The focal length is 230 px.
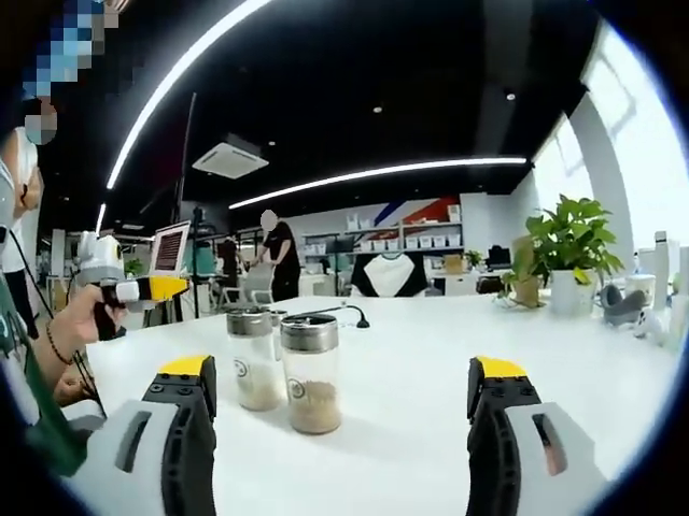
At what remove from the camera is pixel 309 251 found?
18.438ft

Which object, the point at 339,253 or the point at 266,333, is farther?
the point at 339,253

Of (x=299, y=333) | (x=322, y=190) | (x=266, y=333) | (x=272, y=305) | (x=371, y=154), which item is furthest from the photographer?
(x=322, y=190)

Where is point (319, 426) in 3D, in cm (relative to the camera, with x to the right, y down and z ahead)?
(-2.1, 16.8, 18.0)

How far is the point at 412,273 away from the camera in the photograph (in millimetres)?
1341

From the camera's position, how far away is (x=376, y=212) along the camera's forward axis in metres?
5.420

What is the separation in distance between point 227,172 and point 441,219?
4486mm

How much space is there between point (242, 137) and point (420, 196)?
4.092 metres

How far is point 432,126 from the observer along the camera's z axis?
257.6cm

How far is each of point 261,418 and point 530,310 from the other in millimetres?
802

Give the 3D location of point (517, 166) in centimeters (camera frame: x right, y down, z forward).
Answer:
(362.0, -188.4, 332.5)

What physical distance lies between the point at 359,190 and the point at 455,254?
2.684 meters

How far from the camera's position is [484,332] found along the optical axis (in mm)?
441

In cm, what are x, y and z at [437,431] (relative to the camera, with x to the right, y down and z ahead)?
(9.8, 17.7, 16.4)

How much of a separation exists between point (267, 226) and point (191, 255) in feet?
3.369

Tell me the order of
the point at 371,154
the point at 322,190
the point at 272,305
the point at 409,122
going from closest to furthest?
the point at 272,305 < the point at 409,122 < the point at 371,154 < the point at 322,190

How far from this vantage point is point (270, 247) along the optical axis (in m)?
2.695

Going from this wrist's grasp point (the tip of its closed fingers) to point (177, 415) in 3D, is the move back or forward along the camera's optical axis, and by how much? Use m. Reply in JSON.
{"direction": "back", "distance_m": 0.080}

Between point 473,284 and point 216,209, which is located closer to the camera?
point 216,209

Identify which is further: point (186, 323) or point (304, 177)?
point (304, 177)

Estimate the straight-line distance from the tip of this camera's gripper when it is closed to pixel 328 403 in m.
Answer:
0.107

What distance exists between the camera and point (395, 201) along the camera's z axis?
526.2 centimetres

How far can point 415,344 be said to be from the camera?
44.3 centimetres

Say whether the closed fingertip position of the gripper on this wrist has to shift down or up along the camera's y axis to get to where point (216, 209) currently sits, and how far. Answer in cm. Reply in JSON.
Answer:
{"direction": "up", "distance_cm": 56.3}

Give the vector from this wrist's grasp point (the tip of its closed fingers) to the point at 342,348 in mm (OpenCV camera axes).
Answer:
(-7, 136, 323)

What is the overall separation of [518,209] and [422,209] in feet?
7.677

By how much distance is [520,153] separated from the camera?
9.283ft
